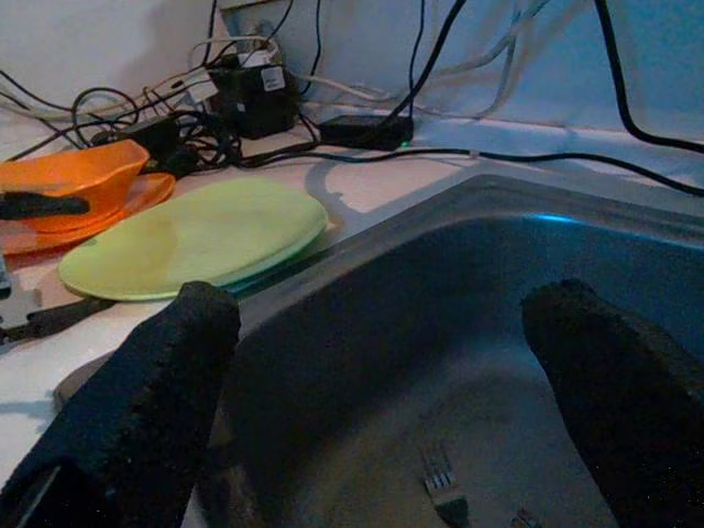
How far off is the point at x=695, y=373 from the point at x=597, y=122?
A. 86 centimetres
B. 167 centimetres
C. 44 centimetres
=> C. 44 centimetres
How far off is the point at x=301, y=185 from the fork near x=440, y=483?
A. 72 centimetres
B. 17 centimetres
C. 8 centimetres
D. 35 centimetres
=> D. 35 centimetres
How far off is the point at x=505, y=418 from the point at x=407, y=360?
A. 11 centimetres
B. 4 centimetres
C. 7 centimetres
D. 16 centimetres
=> A. 11 centimetres
